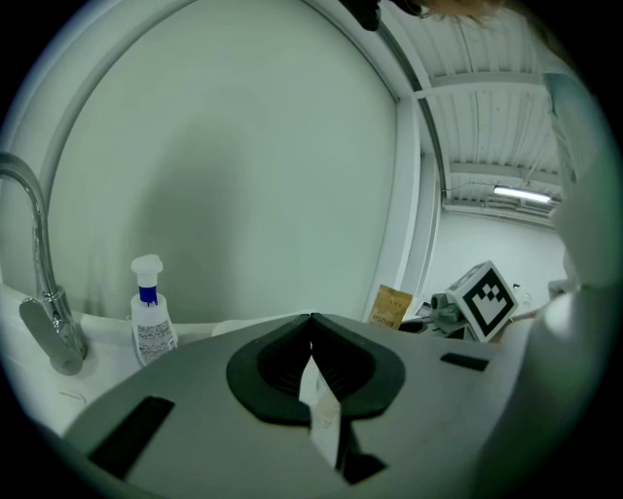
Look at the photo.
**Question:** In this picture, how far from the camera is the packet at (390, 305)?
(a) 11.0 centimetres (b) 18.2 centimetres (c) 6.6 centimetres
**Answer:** (b) 18.2 centimetres

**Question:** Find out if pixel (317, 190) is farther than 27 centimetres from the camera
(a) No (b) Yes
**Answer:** (b) Yes

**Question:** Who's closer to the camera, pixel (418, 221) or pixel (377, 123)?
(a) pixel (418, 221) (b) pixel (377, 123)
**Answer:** (b) pixel (377, 123)

